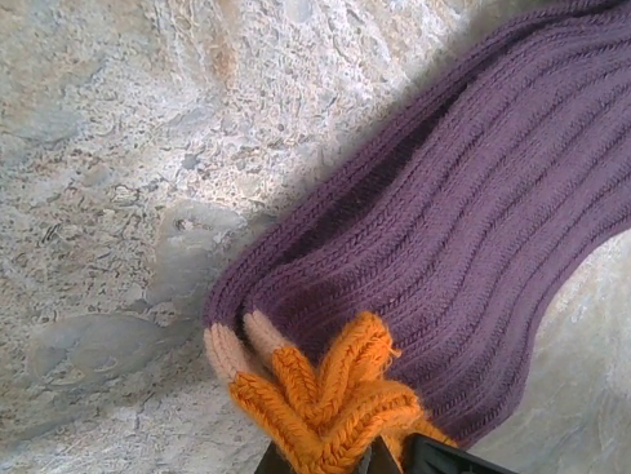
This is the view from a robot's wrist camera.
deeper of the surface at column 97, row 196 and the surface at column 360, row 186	The surface at column 360, row 186.
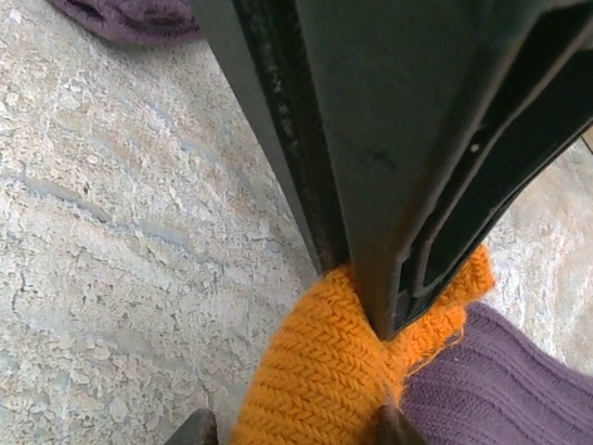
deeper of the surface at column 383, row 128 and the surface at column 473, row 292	The surface at column 473, row 292.
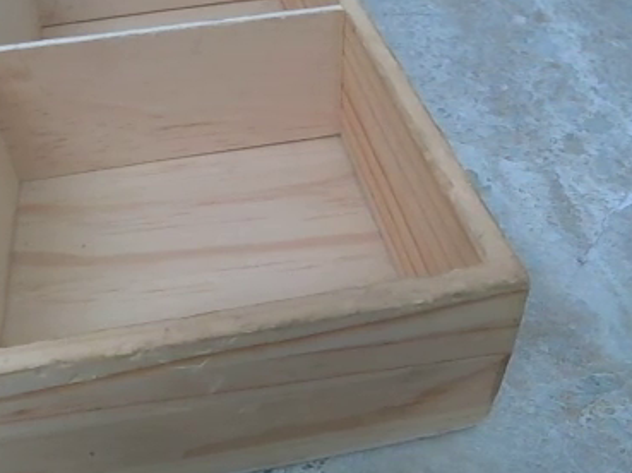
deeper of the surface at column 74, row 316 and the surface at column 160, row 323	The surface at column 74, row 316.
